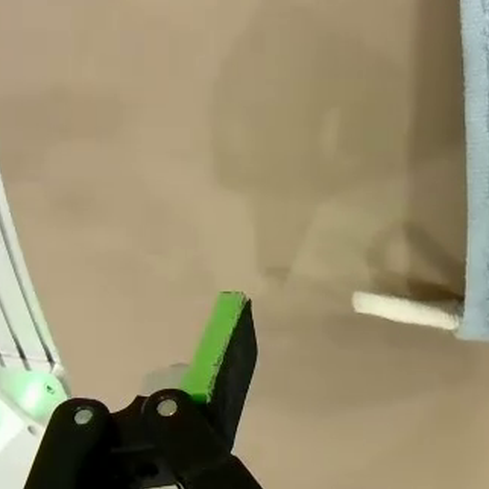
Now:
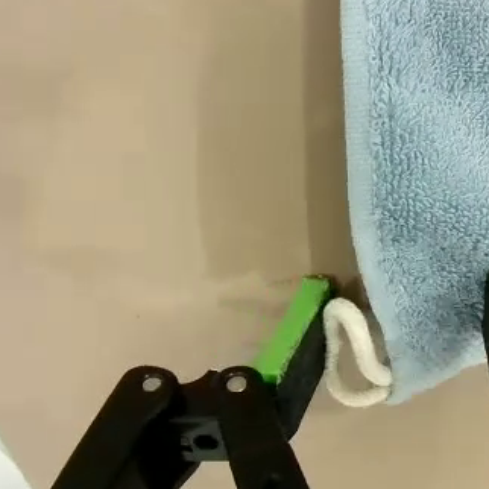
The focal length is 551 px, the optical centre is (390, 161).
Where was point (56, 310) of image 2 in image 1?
[166, 290]
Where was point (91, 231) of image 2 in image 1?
[209, 212]
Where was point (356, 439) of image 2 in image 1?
[450, 419]
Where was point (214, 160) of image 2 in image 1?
[335, 143]
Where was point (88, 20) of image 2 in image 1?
[216, 12]
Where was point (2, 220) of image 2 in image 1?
[116, 203]
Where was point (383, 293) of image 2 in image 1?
out of view
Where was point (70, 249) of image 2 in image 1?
[186, 230]
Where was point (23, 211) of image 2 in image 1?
[140, 193]
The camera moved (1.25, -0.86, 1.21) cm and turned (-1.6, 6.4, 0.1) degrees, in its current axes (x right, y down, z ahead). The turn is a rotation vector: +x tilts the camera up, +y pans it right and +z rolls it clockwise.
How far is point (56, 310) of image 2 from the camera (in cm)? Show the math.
Same point in image 1: (166, 290)
Lens distortion: too large to triangulate
Depth by eye ≈ 14.1 cm
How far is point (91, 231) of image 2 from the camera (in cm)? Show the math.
Same point in image 1: (209, 212)
Lens distortion: too large to triangulate
Depth by eye ≈ 13.3 cm
